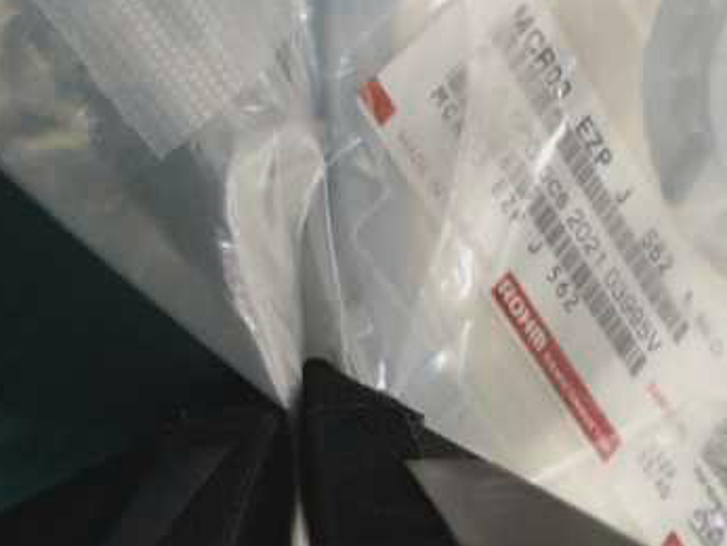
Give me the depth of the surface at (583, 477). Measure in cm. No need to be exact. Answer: around 19 cm
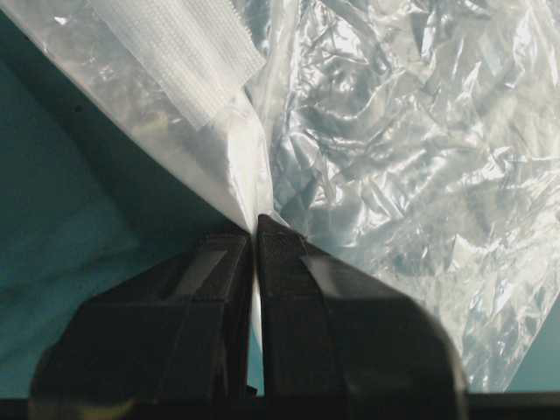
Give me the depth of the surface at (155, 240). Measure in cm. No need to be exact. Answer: around 15 cm
